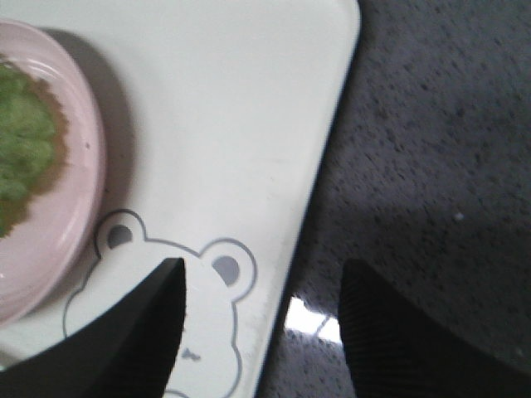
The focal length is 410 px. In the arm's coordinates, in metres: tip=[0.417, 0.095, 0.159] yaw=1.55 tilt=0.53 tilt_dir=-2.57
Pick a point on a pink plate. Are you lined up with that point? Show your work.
Pink plate: at (43, 245)
Going straight down, the gripper lands at: (316, 260)
Error right in the picture ≈ -0.169 m
Error up in the picture ≈ 0.000 m
Picture right, in the arm's axes = (cos(yaw), sin(yaw)) = (cos(1.55), sin(1.55)) = (0.021, 1.000)
Picture up, in the arm's axes = (-sin(yaw), cos(yaw)) = (-1.000, 0.021)
Move = error right · picture right + error up · picture up = -0.169 · (0.021, 1.000) + 0.000 · (-1.000, 0.021) = (-0.004, -0.169) m
Target = tip + move = (0.417, 0.095) + (-0.004, -0.169) = (0.413, -0.074) m
Length of the move = √((-0.004)² + (-0.169)²) = 0.169 m
Lined up (within 0.02 m)? 0.169 ≥ 0.02, so no
